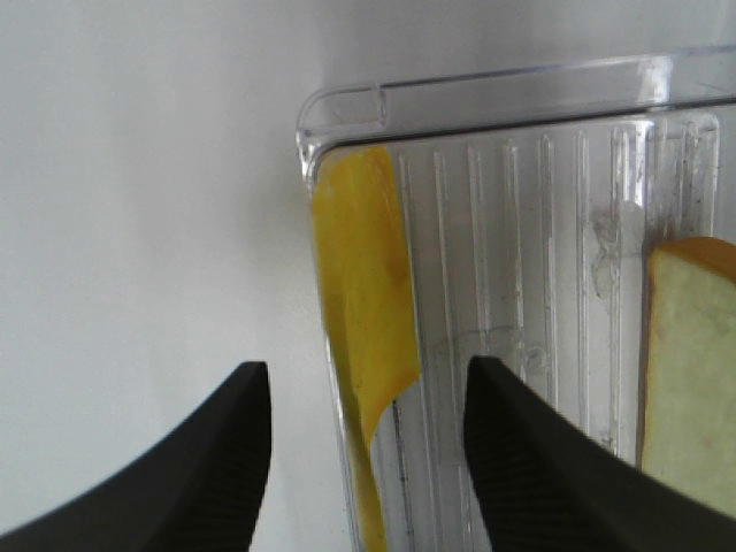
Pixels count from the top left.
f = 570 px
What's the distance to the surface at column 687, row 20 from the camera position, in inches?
~6.8 in
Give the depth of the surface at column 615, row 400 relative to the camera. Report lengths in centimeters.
~20.4 cm
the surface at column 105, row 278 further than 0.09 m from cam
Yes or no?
yes
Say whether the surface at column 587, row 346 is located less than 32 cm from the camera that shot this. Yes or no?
yes
